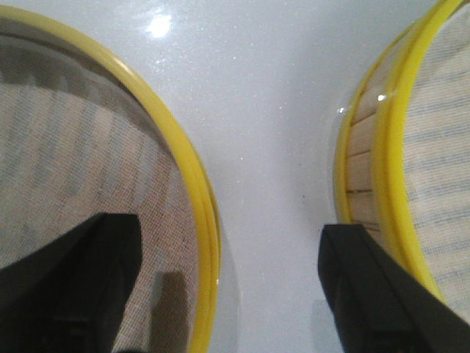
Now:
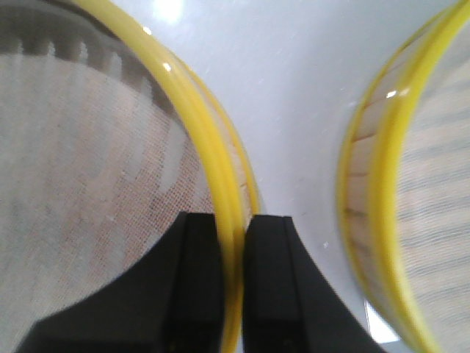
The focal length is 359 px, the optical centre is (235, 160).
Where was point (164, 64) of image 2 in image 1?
moved
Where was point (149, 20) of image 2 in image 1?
out of view
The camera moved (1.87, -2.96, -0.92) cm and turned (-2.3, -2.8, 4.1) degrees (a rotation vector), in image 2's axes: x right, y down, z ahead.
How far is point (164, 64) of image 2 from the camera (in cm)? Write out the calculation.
Same point in image 1: it moved, so can't triangulate
Depth ≈ 10.8 cm
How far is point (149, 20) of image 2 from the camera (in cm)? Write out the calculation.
Same point in image 1: out of view, so can't triangulate
Depth ≈ 22.4 cm
